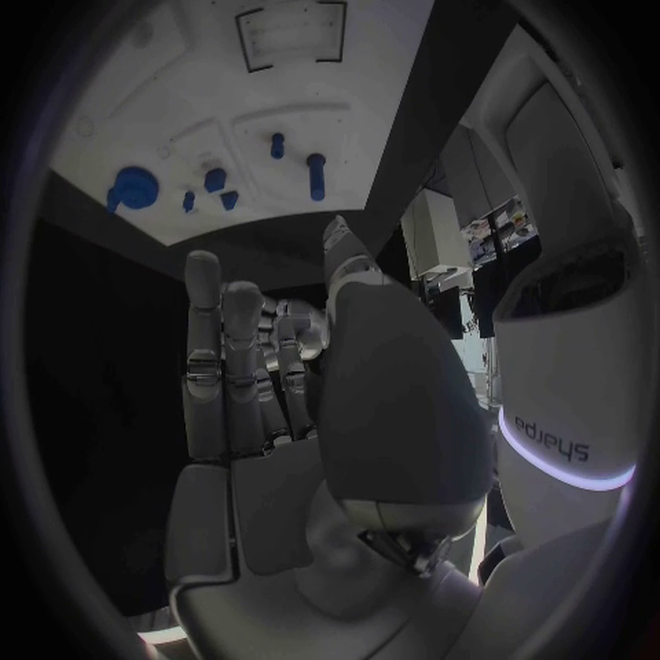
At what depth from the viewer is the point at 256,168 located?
0.579 feet

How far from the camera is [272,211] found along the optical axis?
0.262 metres

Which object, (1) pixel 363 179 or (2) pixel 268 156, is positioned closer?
(2) pixel 268 156

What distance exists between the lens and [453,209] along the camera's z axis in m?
1.266

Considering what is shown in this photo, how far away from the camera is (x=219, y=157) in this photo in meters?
0.148

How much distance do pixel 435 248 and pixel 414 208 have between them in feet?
1.115

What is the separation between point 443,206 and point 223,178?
1.700 meters

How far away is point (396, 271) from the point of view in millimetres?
1338

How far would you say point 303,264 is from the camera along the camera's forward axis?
1.616 feet

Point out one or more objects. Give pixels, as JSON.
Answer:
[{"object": "board", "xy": [373, 83]}]

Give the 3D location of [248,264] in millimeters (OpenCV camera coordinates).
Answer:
(-196, -130, 437)

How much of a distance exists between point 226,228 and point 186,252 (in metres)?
0.125

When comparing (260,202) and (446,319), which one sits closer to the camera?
(260,202)

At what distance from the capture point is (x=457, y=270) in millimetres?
1303

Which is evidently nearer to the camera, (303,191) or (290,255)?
(303,191)

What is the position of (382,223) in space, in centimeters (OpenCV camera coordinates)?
(11.6, -16.9, 33.9)

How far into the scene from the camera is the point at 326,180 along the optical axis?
0.217m

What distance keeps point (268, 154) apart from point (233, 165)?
0.044m
